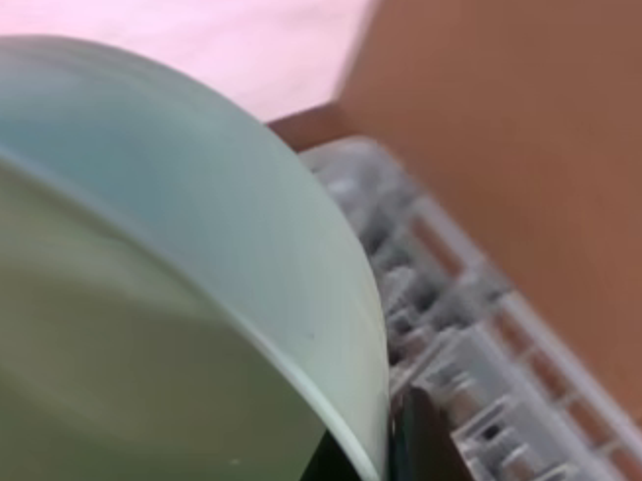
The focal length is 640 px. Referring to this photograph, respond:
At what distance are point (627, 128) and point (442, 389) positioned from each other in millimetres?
232

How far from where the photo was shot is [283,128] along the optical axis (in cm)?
62.6

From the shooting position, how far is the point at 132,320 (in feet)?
0.485

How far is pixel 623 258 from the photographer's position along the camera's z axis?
46.3 centimetres

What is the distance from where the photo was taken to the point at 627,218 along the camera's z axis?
1.471 ft

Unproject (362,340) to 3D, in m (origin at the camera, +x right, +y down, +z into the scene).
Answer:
(0.006, 0.014, 0.088)

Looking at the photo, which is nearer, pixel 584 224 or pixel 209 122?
pixel 209 122

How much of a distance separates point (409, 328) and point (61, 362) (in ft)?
1.264

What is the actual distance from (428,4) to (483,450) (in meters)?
0.353

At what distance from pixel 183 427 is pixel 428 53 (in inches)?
17.66

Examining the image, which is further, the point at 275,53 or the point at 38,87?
the point at 275,53

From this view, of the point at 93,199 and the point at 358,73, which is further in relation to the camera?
the point at 358,73

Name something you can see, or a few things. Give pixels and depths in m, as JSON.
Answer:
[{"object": "mint-green bowl", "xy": [24, 313], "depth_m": 0.147}]

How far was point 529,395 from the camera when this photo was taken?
44.7 centimetres

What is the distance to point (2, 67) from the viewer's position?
84 millimetres

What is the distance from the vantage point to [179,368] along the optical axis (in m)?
0.148

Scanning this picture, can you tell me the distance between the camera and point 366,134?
0.632m

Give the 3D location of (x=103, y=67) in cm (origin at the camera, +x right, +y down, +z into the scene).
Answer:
(-3.1, -2.5, 9.2)
